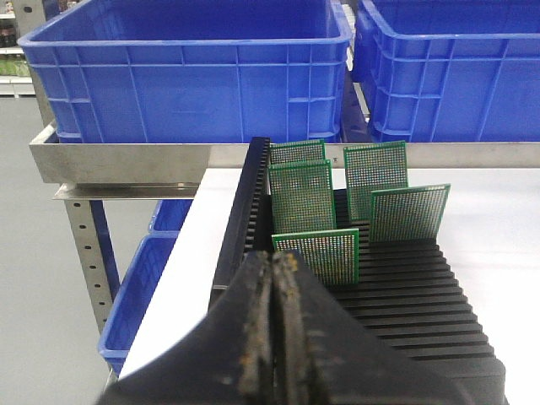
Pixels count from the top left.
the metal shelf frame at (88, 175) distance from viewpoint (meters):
0.621
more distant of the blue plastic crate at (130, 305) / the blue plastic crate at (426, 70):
blue plastic crate at (130, 305)
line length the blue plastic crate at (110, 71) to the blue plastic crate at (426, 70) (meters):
0.404
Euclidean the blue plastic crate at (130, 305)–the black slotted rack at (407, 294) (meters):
0.732
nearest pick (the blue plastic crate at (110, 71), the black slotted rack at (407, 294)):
black slotted rack
